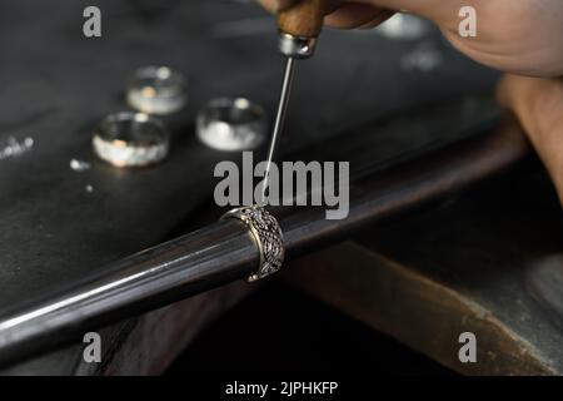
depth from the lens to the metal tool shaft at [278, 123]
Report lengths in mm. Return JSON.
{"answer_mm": 346}
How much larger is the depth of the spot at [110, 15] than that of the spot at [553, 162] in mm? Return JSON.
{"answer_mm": 126}
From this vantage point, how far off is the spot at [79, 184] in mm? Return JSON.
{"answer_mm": 367}
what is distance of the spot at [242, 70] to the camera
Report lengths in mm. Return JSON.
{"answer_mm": 465}
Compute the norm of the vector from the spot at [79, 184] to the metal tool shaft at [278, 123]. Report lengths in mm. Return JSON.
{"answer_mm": 65}
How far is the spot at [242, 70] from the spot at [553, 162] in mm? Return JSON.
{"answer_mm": 140}
